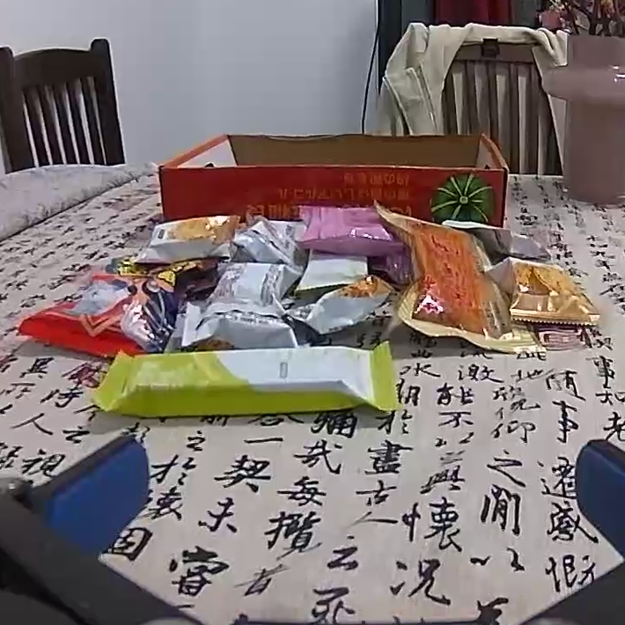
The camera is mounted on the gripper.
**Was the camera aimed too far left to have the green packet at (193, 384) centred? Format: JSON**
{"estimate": "no"}

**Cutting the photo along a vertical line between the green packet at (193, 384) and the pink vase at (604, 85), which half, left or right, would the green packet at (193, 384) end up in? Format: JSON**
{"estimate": "left"}

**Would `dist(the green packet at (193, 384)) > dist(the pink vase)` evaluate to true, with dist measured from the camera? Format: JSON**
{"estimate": "no"}

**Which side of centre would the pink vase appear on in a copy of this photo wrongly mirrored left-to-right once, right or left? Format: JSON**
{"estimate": "left"}

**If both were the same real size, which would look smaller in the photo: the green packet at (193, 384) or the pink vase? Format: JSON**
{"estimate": "the pink vase"}

